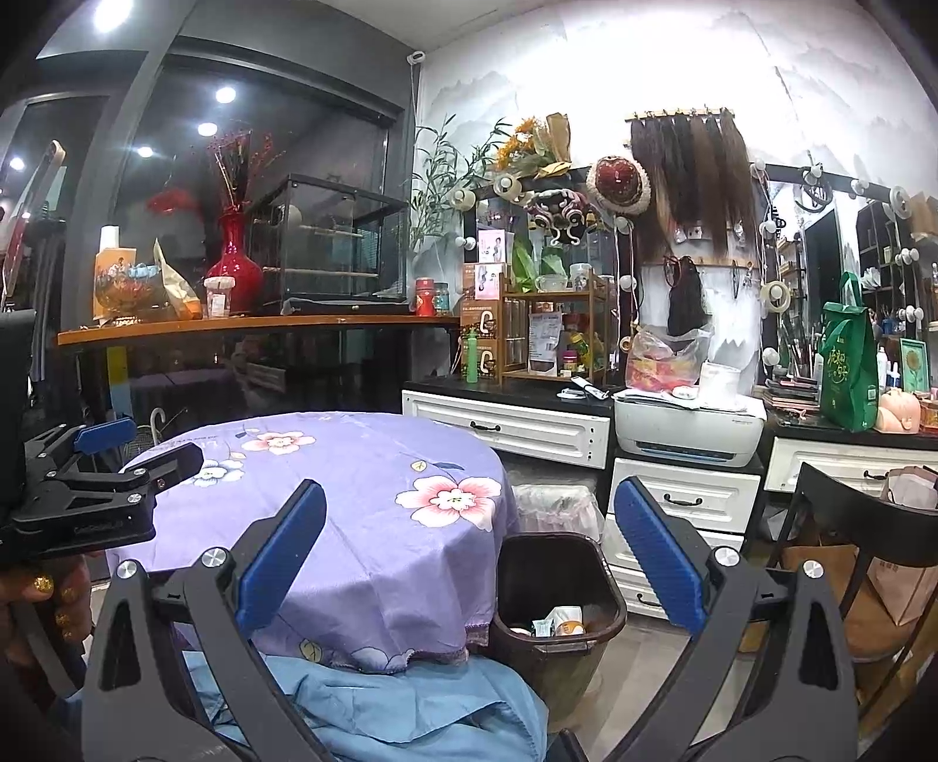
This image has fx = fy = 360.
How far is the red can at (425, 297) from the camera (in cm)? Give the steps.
True span ≈ 16.3 cm
Edges: (425, 278), (425, 316)
Span in the image = 316 - 278 = 38 px
Depth = focal length * true span / span in the image = 360 * 16.3 / 38 = 154.4 cm
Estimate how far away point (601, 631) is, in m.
0.390
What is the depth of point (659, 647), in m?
0.769
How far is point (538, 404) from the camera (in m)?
1.048
